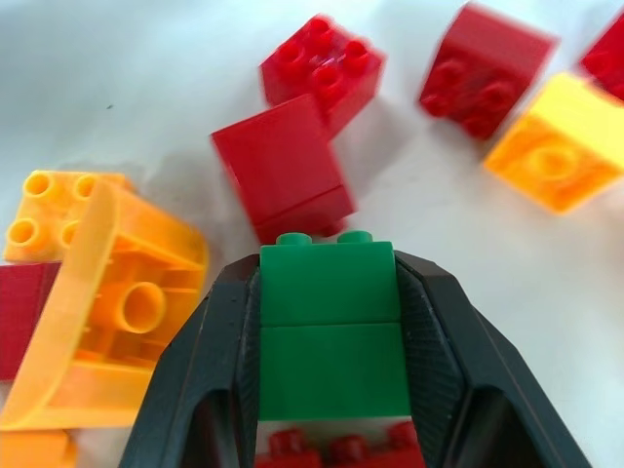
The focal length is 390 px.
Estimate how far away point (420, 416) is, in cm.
7.4
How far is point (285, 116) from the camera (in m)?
0.117
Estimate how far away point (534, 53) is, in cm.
12.2
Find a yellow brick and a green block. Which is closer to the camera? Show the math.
Yellow brick: pixel (560, 155), depth ≈ 11.9 cm
Green block: pixel (338, 283), depth ≈ 8.9 cm
Compare the depths: 8.9 < 11.9
Answer: green block
